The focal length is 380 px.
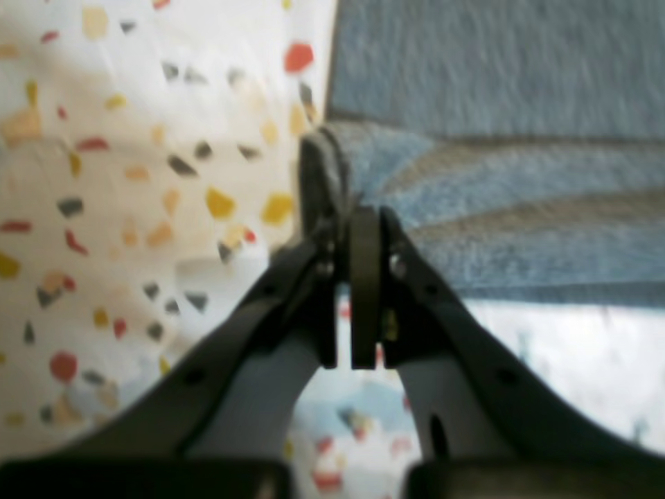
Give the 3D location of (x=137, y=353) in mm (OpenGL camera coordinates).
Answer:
(-89, -48, -176)

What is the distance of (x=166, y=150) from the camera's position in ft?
0.533

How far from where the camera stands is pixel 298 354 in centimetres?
9.1

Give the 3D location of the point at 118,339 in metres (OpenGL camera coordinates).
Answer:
(-0.097, -0.041, -0.176)

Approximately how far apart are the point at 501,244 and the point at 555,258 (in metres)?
0.022

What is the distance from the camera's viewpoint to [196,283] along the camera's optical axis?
0.170 m

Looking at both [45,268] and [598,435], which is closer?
[598,435]

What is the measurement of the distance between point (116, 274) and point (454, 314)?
15.4cm

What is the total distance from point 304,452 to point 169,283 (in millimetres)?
99

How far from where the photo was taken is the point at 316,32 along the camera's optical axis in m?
0.149

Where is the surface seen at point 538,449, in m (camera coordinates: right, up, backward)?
(0.028, -0.027, -0.049)

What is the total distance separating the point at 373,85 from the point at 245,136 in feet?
0.183

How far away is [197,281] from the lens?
0.169 metres

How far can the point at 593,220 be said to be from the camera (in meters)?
0.141

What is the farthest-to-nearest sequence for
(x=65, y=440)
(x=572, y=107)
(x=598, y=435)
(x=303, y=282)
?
(x=65, y=440)
(x=572, y=107)
(x=303, y=282)
(x=598, y=435)

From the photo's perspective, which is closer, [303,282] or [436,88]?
[303,282]

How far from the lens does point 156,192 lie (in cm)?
16.5

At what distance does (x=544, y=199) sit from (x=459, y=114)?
4.8 centimetres

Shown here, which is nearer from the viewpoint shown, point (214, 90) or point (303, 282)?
point (303, 282)

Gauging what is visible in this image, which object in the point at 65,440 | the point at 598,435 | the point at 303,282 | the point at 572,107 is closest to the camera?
the point at 598,435

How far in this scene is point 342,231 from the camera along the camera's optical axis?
4.42 inches

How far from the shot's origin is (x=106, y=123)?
0.535 feet

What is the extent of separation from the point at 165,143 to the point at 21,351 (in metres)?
0.120
